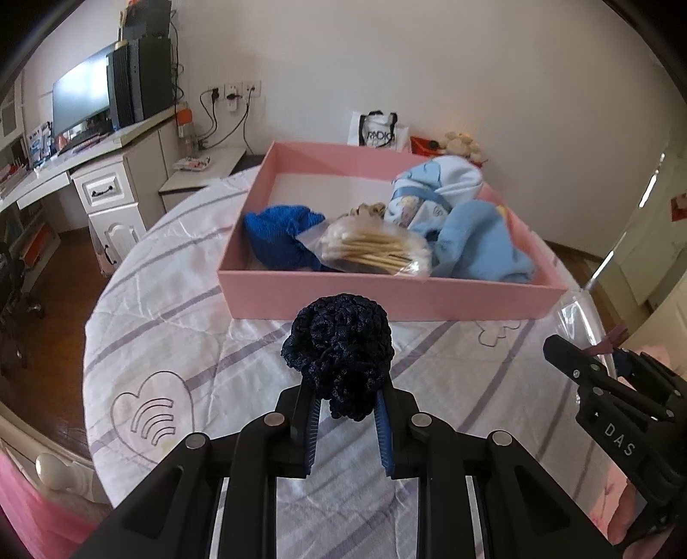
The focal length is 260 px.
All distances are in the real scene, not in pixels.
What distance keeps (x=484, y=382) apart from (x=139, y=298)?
1.085 ft

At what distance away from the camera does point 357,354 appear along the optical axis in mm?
100

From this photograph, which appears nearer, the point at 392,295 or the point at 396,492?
the point at 396,492

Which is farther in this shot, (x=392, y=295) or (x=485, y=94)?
(x=485, y=94)

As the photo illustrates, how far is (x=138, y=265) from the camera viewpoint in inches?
9.43

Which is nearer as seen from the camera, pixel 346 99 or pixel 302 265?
pixel 302 265

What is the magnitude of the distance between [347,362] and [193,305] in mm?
184

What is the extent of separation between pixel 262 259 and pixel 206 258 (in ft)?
0.24

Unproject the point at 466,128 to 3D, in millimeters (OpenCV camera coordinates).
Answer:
(783, -1078, 1297)

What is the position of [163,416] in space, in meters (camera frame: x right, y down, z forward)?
(-0.132, 0.085, 0.159)

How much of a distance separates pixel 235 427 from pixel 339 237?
0.15 metres

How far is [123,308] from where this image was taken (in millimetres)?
204

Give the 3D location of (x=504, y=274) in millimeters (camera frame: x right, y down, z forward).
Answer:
(152, -27, 218)

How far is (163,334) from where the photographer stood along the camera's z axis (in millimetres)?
197

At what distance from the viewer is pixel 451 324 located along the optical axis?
23.7 centimetres

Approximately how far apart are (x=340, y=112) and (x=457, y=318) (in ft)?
5.05

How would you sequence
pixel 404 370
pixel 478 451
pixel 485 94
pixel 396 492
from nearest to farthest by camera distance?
1. pixel 478 451
2. pixel 396 492
3. pixel 404 370
4. pixel 485 94

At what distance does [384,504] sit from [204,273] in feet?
0.83

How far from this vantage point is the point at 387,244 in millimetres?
195

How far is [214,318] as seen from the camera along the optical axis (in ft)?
0.71

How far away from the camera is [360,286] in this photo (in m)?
0.19

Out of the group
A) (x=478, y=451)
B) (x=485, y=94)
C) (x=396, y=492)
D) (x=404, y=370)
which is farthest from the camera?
(x=485, y=94)

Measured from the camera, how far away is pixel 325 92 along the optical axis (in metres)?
1.19
